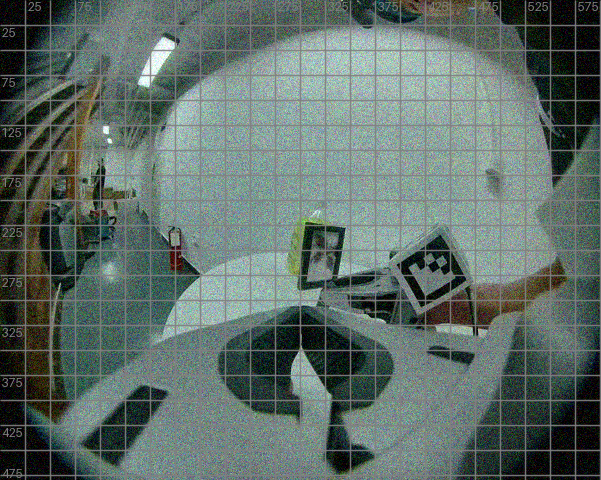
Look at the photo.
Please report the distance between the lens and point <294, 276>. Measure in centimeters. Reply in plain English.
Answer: The distance between the lens and point <294, 276> is 36.5 cm.
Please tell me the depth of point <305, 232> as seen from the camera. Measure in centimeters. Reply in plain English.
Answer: The distance from the camera to point <305, 232> is 30.5 cm.
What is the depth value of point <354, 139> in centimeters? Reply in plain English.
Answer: The camera is separated from point <354, 139> by 50.8 cm.
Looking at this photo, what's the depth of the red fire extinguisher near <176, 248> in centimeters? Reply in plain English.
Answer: The camera is separated from the red fire extinguisher near <176, 248> by 117.9 cm.
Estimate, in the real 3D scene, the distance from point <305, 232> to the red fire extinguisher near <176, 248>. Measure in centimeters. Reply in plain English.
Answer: Point <305, 232> and the red fire extinguisher near <176, 248> sit about 156.2 cm from each other.
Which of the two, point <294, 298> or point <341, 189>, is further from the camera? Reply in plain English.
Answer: From the camera's viewpoint, the farther of point <294, 298> and point <341, 189> is point <341, 189>.
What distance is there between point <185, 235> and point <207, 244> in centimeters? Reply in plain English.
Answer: Going straight from point <185, 235> to point <207, 244> covers 47.8 cm.
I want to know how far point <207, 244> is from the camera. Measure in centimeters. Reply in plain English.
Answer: From the lens, point <207, 244> is about 107.2 cm away.
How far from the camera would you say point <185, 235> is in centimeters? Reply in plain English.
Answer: The depth of point <185, 235> is 126.4 cm.
